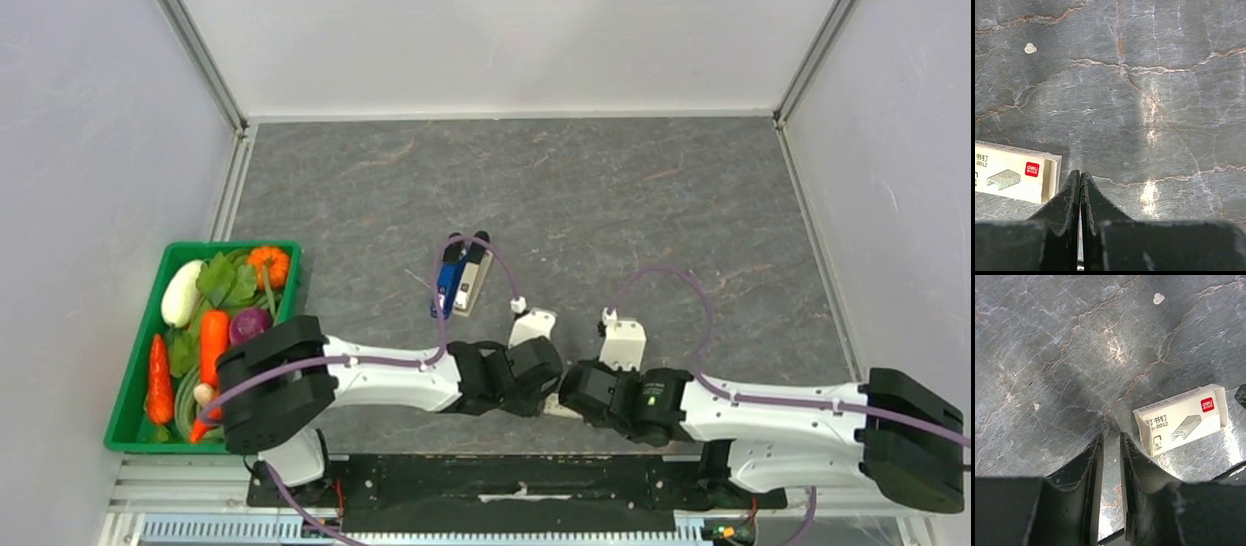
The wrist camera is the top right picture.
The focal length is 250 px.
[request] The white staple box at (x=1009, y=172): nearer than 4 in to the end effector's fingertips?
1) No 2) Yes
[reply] 2)
